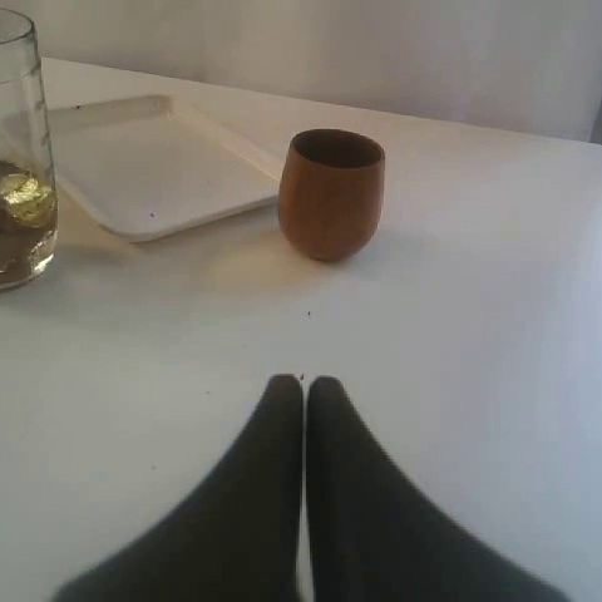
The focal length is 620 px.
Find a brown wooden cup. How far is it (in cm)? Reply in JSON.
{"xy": [331, 184], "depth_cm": 39.8}
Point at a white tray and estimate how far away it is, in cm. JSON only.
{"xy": [153, 169], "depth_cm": 53.2}
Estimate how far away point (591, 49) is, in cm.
65.8
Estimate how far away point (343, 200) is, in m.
0.40
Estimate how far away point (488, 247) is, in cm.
48.5
